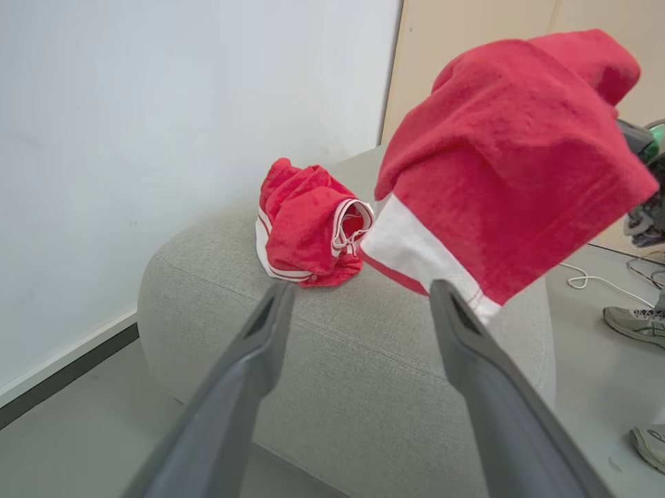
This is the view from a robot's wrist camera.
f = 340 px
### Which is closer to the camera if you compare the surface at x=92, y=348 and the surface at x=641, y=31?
the surface at x=92, y=348

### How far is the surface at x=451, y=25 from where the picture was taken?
around 127.0 cm

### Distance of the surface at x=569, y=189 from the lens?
around 14.4 cm

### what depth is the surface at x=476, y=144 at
around 15.9 cm

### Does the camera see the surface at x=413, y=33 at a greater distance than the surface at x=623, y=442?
yes

